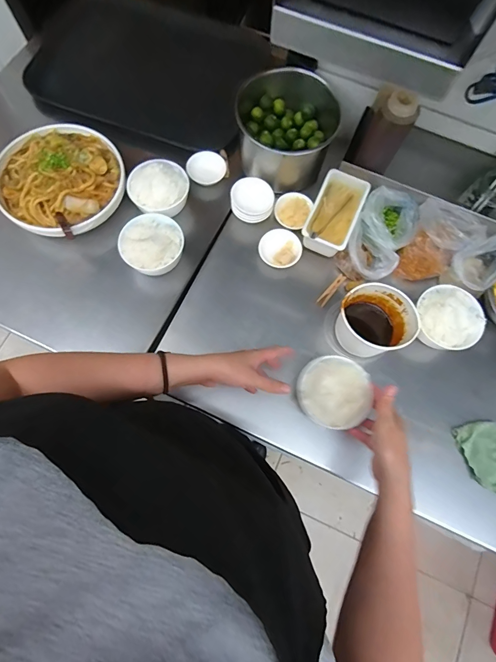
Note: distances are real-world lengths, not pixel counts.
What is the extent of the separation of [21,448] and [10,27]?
1431 millimetres

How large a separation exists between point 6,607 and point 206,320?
45.9cm

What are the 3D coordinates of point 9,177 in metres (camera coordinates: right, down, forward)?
(-0.424, -0.273, 0.610)

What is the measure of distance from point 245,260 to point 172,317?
163 mm

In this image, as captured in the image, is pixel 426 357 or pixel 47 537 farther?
pixel 426 357

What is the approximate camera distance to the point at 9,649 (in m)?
0.137

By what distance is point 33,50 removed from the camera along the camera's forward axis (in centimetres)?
75.2

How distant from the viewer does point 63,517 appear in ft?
0.581

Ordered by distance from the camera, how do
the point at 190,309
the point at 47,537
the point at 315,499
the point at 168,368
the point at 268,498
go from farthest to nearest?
the point at 315,499 → the point at 190,309 → the point at 168,368 → the point at 268,498 → the point at 47,537

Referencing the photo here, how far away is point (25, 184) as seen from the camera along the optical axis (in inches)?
23.12

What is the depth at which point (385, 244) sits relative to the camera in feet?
1.914

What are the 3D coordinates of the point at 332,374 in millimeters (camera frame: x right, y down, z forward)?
(122, 63, 497)

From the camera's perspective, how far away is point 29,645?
5.53 inches

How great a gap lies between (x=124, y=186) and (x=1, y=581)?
601 mm

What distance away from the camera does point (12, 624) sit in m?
0.142

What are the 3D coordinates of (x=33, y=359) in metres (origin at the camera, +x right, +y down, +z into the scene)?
(-0.227, 0.030, 0.360)

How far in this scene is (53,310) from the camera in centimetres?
60.4

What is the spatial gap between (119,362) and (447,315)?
1.569ft

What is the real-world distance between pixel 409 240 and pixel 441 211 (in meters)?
0.063

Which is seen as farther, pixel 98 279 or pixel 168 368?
pixel 98 279

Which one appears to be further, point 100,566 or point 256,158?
point 256,158

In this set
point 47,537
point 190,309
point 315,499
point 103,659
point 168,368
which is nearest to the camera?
point 103,659

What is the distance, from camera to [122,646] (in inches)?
6.00
